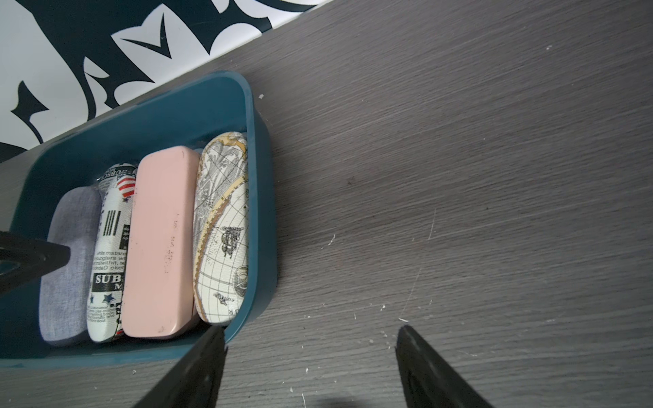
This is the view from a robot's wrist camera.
**Question:** by how far is the teal storage box at <207, 108> above or below the gripper axis in the wrist cam image
Give it in centimetres.
**Answer:** up 6.4cm

**Question:** Question for the scene: gripper goes 12cm ahead in its facing direction — is the teal storage box at <207, 108> still beyond it?
**Answer:** yes

**Question:** Sideways distance, fingertips to the teal storage box at <207, 108>, in centimetres?
**Answer:** left 12.8cm

**Question:** does the pink case at <160, 313> fall within 32cm of gripper tips
**Answer:** yes

**Question:** So is the beige map-print case at <221, 217> left of the fingers, or right of them?
**Answer:** left

**Question:** i need the depth for the beige map-print case at <221, 217>
Give it in centimetres.
**Answer:** about 19.0cm

